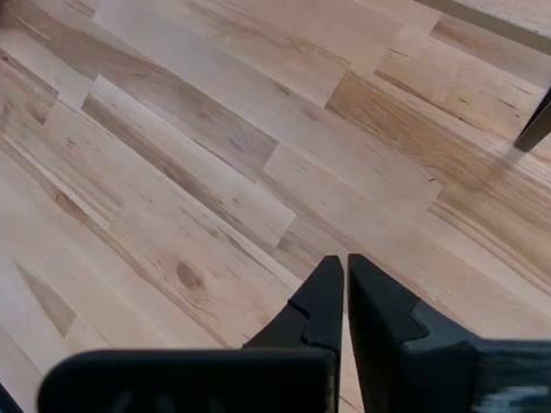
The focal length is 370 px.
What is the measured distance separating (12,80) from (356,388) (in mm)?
522

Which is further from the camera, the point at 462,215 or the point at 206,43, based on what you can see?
the point at 206,43

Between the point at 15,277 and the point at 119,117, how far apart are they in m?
0.23

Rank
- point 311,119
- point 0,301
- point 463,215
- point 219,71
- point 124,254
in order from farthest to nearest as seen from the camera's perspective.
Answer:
point 0,301
point 124,254
point 219,71
point 311,119
point 463,215

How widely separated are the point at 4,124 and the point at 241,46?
12.94 inches

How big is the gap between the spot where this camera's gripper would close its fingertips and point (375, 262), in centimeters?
19.5

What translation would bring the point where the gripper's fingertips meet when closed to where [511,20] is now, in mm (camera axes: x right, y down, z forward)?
(70, -90, 27)

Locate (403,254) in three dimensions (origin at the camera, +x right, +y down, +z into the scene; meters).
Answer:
(0.100, 0.037, 0.283)

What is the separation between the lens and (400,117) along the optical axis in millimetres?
290

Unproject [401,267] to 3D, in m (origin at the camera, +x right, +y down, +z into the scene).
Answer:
(0.098, 0.048, 0.283)

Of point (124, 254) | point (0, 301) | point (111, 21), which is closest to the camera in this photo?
point (124, 254)

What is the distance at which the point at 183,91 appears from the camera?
376mm

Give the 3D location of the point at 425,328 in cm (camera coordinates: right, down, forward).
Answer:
(2.6, 2.1, 6.1)

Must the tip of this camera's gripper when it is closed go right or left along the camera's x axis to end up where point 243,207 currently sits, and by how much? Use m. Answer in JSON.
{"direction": "left", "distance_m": 0.048}

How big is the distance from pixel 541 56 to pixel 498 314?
18.9 centimetres

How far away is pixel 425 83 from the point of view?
283mm

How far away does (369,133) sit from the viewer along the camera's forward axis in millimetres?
299

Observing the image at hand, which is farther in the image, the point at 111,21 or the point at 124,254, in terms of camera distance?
the point at 111,21

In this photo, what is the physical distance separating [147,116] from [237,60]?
0.366 ft

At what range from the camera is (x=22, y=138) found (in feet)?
1.53

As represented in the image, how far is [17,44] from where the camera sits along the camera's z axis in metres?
0.48

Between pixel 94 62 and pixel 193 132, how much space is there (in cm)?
15.9

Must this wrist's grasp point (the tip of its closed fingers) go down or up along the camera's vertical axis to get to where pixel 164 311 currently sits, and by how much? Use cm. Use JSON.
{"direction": "down", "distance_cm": 8.3}

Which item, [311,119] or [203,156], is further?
[203,156]

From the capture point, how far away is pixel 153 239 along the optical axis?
0.38 metres

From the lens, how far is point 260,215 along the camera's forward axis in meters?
0.33

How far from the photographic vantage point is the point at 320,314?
0.223 feet
